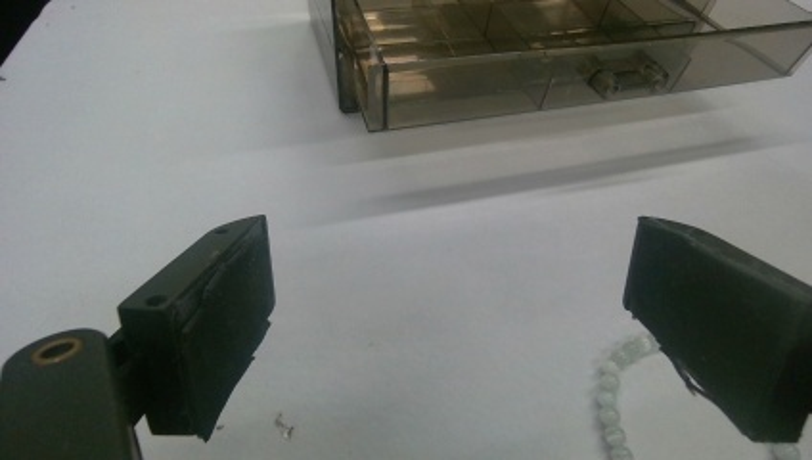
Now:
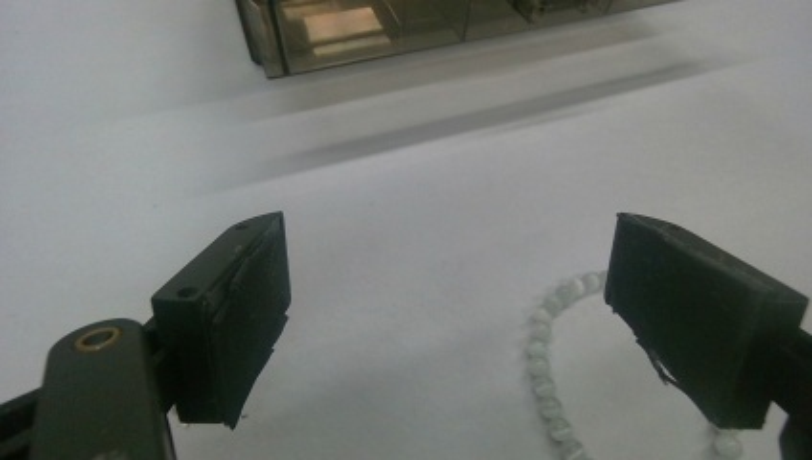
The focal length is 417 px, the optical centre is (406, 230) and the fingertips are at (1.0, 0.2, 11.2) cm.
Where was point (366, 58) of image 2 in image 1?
[453, 119]
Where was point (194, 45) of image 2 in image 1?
[287, 92]
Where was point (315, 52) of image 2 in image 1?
[411, 112]
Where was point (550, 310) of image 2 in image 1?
[618, 364]
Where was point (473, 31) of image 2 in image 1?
[549, 102]
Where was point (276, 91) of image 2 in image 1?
[363, 139]
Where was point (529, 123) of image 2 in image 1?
[593, 186]
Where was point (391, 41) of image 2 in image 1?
[474, 105]
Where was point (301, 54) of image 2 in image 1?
[398, 112]
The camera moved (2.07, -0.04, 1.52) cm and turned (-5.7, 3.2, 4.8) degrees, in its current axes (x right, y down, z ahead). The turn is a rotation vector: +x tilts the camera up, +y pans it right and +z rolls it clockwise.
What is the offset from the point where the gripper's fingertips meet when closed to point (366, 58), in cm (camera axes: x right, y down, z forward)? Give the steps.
In image 1: (453, 119)
Lens distortion: small
With the camera's turn undone = (453, 119) rotated by (5.7, -3.2, -4.8) degrees = (419, 71)
Parallax in x = 419 - 366 = 53 px
Pixels from centre = 419 - 406 = 13 px
Depth = (focal length * move right - pixels from centre * move ahead) / parallax = (417 * 2.07 - 13 * 1.52) / 53 = (863.19 - 19.76) / 53 = 843.43 / 53 = 15.9 cm
Right of the camera = (x - centre x) * depth / focal length = (366 - 406) * 15.9 / 417 = -1.5 cm
Down from the camera = (y - centre y) * depth / focal length = (58 - 230) * 15.9 / 417 = -6.6 cm
From the fingertips = (right, down, depth) - fingertips = (-1.5, -6.6, 15.9) - (1.0, 0.2, 11.2) = (-2.5, -6.8, 4.7) cm
Between the fingers? no
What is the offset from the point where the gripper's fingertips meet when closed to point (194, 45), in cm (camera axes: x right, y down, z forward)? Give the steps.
In image 1: (287, 92)
Lens distortion: small
With the camera's turn undone = (287, 92) rotated by (5.7, -3.2, -4.8) degrees = (243, 53)
Parallax in x = 243 - 194 = 49 px
Pixels from centre = 243 - 406 = -163 px
Depth = (focal length * move right - pixels from centre * move ahead) / parallax = (417 * 2.07 - (-163) * 1.52) / 49 = (863.19 - (-247.76)) / 49 = 1110.95 / 49 = 22.7 cm
Right of the camera ≈ -11.7 cm
Down from the camera ≈ -10.2 cm
From the fingertips = (right, down, depth) - fingertips = (-11.7, -10.2, 22.7) - (1.0, 0.2, 11.2) = (-12.7, -10.4, 11.5) cm
Between the fingers? no
